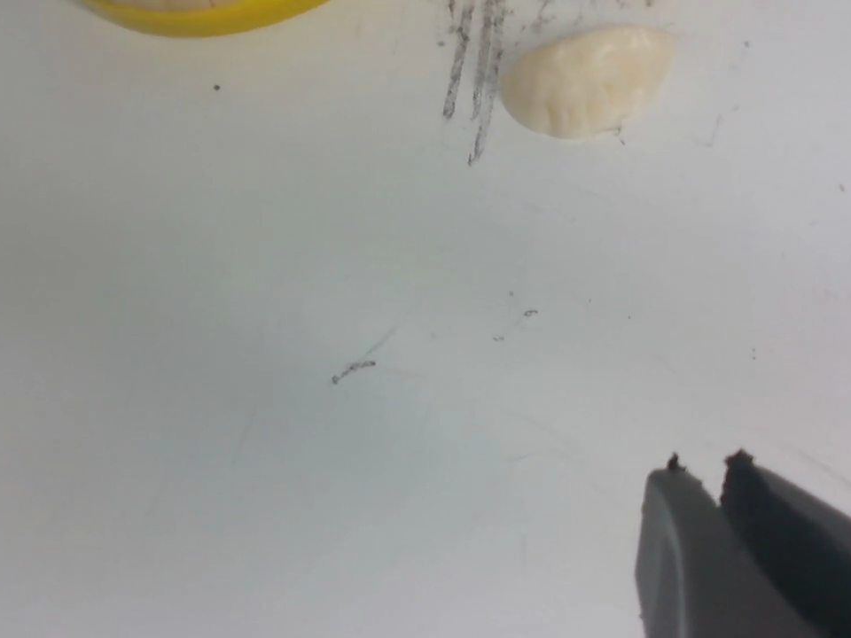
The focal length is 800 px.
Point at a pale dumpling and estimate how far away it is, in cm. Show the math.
Pixel: (582, 81)
Endpoints: (507, 109), (671, 58)
Size in the image = sqrt((671 - 507)^2 + (109 - 58)^2) = 172 px
Real size: about 5.3 cm
Depth = focal length * real size / size in the image = 800 * 5.3 / 172 = 24.7 cm
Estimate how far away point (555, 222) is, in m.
0.255
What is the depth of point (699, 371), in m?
0.229
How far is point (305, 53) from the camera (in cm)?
30.3
